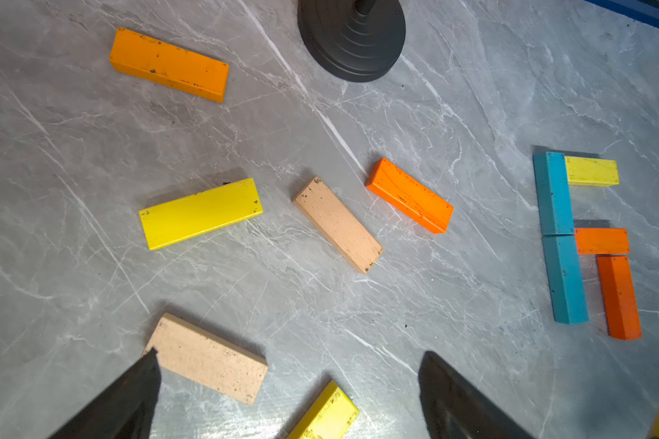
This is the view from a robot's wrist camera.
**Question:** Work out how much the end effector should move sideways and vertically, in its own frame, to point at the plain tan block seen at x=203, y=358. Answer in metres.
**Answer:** To line the gripper up with the plain tan block seen at x=203, y=358 in its own frame, it should move 0.065 m to the left and 0.088 m down.

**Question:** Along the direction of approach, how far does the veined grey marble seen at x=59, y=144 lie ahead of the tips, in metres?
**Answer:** Roughly 0.141 m.

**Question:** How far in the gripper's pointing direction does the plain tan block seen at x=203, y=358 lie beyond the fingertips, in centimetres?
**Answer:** 6.9 cm.

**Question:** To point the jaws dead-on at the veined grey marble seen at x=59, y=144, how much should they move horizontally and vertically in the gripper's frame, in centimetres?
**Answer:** You'd move 17.7 cm to the left and 4.3 cm up.

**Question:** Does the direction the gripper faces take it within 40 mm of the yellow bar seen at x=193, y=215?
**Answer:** no

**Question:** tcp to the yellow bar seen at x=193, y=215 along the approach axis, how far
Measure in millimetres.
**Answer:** That'd be 121 mm.

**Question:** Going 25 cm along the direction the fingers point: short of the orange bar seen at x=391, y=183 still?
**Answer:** no

